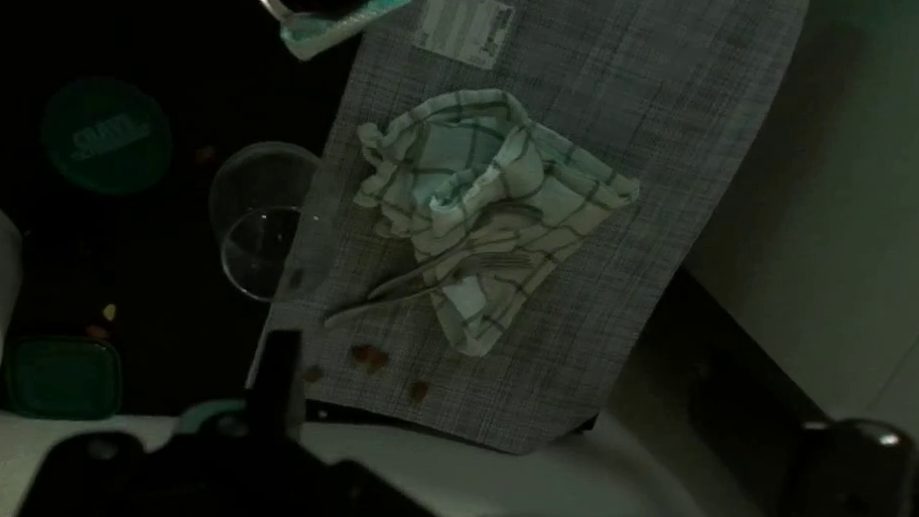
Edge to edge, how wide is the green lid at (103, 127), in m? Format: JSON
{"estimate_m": 0.087}

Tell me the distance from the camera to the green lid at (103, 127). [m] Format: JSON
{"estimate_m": 0.503}

